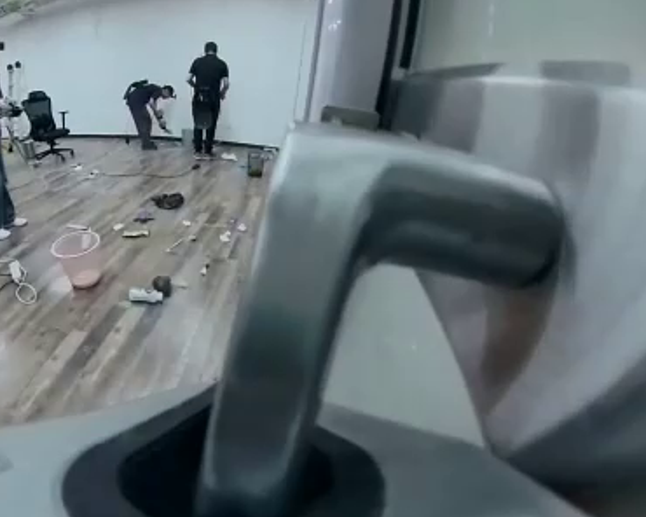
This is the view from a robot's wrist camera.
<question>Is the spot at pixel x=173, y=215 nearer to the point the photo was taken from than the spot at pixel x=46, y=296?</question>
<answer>no</answer>
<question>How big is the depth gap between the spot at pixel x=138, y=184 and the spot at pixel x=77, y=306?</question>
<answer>1.25 metres</answer>
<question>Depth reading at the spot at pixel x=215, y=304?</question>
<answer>1.22 metres</answer>
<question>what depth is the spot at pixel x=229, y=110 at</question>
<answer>3.56 metres</answer>
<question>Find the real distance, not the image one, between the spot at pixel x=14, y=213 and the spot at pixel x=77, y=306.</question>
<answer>1.41 metres</answer>
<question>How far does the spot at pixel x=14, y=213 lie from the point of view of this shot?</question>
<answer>1.17 metres</answer>
